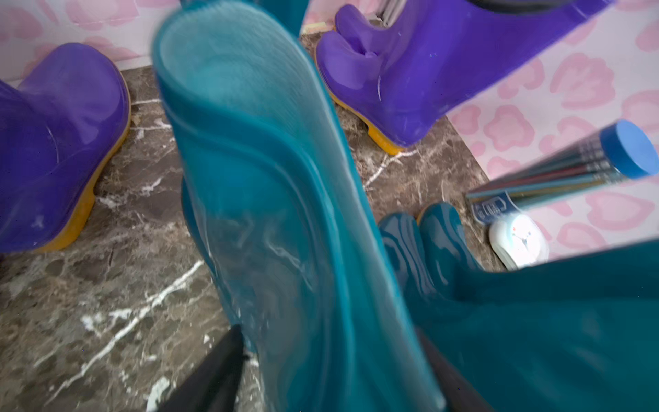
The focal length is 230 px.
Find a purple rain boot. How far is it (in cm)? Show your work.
Location: (65, 115)
Edges: (65, 44), (65, 246)
Apparent size = 246 - 44 = 202 px
Physical size ≈ 22.6 cm
Distance from the camera = focal length · physical size / apparent size = 230 · 22.6 / 202 = 25.7 cm
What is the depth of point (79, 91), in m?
0.26
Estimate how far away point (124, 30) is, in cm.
32.6
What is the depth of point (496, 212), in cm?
39.7
